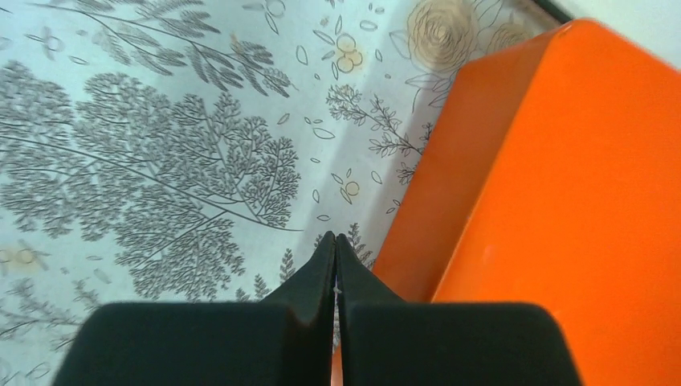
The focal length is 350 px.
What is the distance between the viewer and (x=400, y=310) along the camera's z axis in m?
0.033

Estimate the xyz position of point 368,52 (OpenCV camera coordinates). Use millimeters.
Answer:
(13, -72, 172)

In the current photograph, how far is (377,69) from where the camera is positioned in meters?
0.174

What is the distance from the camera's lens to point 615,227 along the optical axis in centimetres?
13.6

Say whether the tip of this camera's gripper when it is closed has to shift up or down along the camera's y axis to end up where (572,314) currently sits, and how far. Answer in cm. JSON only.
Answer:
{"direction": "down", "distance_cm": 3.0}

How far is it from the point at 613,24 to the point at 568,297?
0.158m

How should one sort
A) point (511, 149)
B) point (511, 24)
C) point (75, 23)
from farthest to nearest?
point (511, 24) > point (75, 23) > point (511, 149)

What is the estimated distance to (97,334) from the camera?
3.2cm

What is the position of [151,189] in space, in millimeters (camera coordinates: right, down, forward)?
(-91, -3, 164)

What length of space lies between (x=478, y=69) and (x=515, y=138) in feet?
0.182

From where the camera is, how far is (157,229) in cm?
16.7

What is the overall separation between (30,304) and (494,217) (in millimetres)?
211

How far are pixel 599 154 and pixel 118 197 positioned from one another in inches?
8.11

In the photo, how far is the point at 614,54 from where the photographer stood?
0.123m

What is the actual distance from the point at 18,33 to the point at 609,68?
0.235 m

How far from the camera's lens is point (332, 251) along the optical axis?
120mm

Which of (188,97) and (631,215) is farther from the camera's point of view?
(188,97)

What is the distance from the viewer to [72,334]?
0.168 metres

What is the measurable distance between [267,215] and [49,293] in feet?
0.356

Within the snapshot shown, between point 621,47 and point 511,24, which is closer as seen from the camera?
point 621,47

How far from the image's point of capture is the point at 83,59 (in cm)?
15.1

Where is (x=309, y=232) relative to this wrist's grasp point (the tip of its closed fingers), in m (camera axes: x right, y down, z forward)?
(-0.015, 0.000, 0.032)

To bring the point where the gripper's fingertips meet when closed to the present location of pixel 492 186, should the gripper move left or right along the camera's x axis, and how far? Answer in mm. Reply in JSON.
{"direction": "right", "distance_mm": 56}

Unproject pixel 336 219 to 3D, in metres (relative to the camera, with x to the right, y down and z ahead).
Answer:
(-0.003, 0.012, 0.181)

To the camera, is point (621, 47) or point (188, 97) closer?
point (621, 47)

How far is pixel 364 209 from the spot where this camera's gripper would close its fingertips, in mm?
39

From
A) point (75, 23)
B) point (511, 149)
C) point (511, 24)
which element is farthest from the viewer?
point (511, 24)
